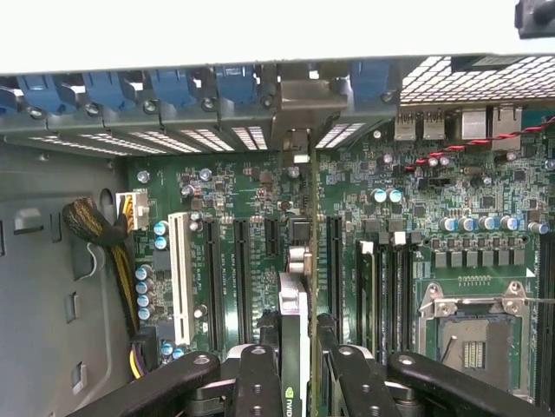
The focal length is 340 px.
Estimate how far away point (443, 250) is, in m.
0.229
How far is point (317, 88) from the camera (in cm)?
11.5
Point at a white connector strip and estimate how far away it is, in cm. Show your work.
Location: (179, 234)
Edge pixels: (178, 213), (184, 343)
Apparent size = sqrt((184 - 178)**2 + (343 - 213)**2) = 130 px
Real size ~ 8.5 cm
Depth = focal length * real size / apparent size = 340 * 8.5 / 130 = 22.2 cm
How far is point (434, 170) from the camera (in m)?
0.224
